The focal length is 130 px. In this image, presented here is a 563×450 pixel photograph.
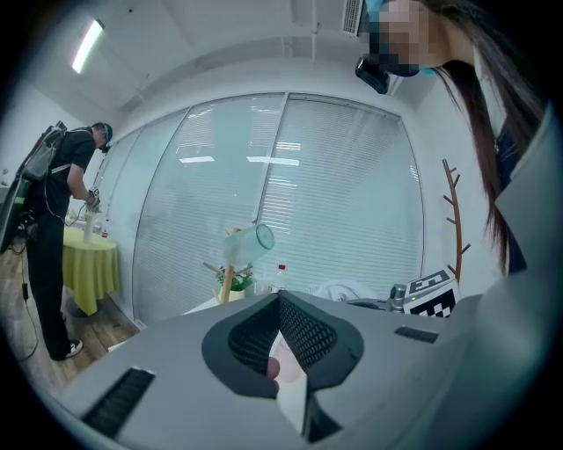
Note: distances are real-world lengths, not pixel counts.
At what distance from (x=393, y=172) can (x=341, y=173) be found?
1.325 ft

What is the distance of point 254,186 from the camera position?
0.766 metres

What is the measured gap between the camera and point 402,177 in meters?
0.708

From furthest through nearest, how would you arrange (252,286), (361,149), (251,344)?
1. (361,149)
2. (252,286)
3. (251,344)

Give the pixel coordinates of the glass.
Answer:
(198, 160)

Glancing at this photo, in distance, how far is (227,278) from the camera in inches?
11.93

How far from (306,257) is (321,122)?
0.964m

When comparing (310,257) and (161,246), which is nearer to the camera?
(310,257)

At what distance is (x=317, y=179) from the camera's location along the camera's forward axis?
0.749m

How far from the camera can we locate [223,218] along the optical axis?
2.464ft

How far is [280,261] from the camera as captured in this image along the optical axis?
2.277ft

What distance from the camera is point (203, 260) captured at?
721mm

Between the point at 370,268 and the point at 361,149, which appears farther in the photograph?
the point at 361,149

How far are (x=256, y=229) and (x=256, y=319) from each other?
180mm

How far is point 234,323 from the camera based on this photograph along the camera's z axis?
0.189 ft

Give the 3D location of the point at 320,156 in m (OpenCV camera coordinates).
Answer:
(0.247, -0.442, 0.774)

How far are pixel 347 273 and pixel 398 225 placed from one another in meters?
0.443

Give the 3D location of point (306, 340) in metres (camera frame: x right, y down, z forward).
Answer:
(0.015, 0.071, 0.066)
